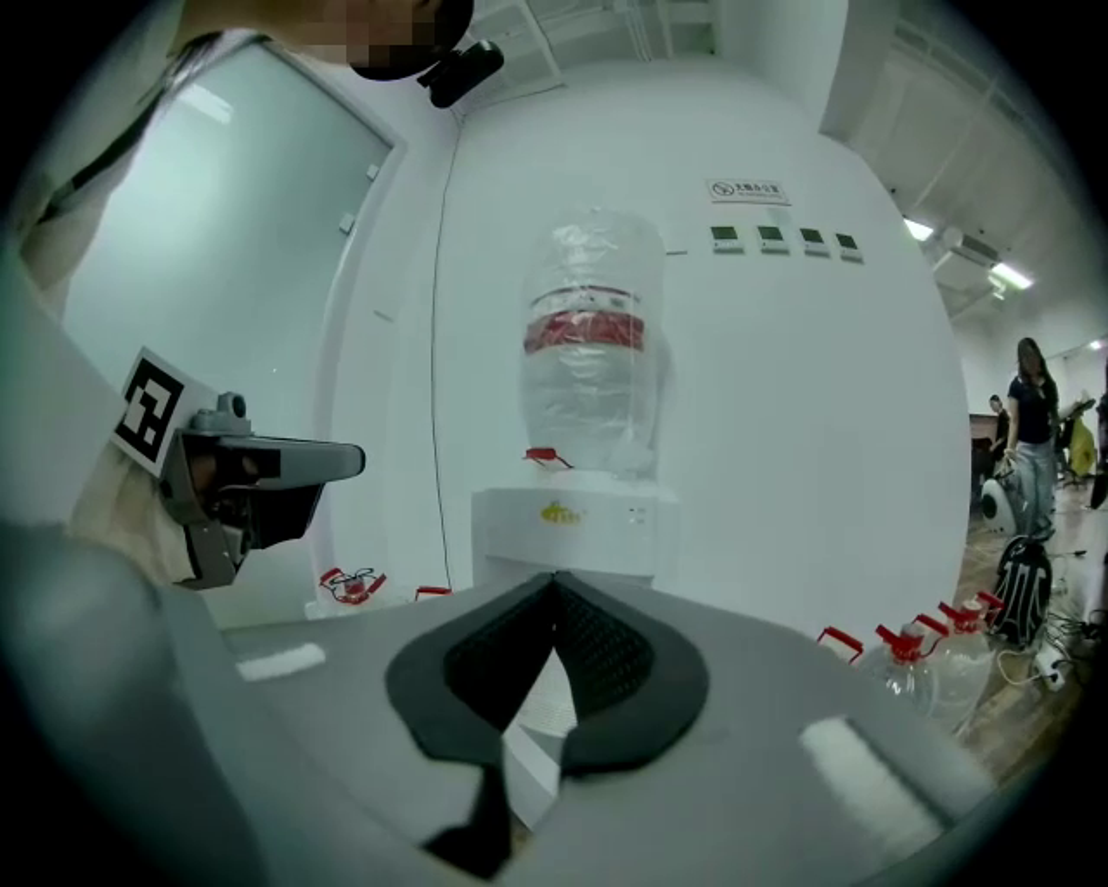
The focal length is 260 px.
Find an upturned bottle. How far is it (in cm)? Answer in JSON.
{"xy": [592, 345], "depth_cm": 38.5}
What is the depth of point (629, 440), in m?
0.39
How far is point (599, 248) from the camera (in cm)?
39.0
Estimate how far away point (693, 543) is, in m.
0.54
